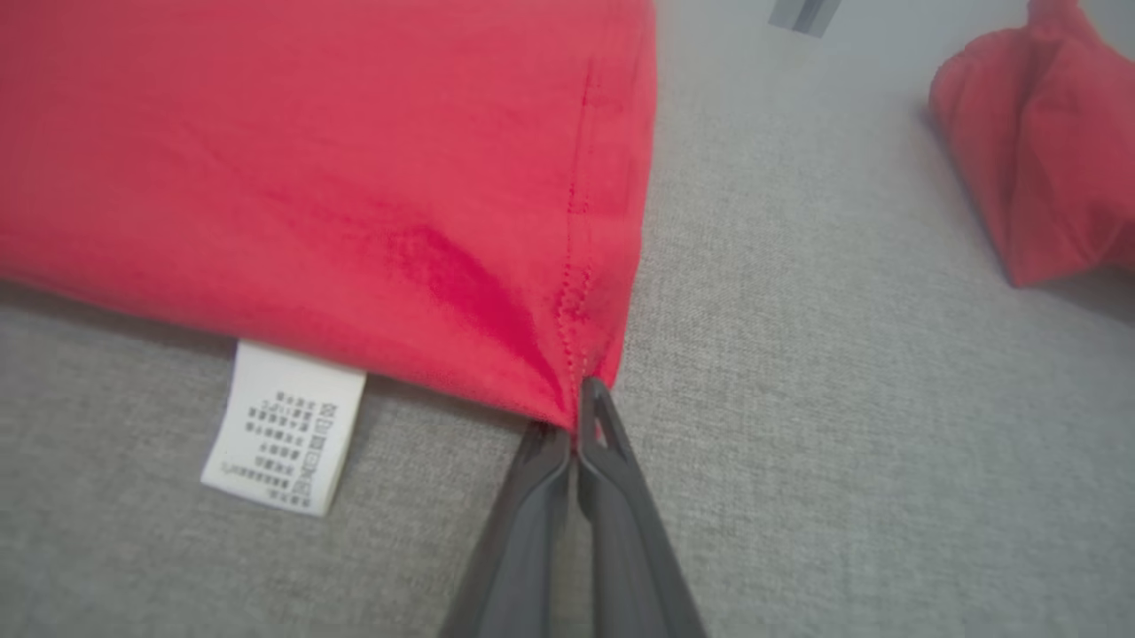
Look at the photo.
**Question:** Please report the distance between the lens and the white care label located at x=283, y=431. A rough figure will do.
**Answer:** About 9 centimeters.

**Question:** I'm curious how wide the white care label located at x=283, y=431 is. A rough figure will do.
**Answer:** About 3 centimeters.

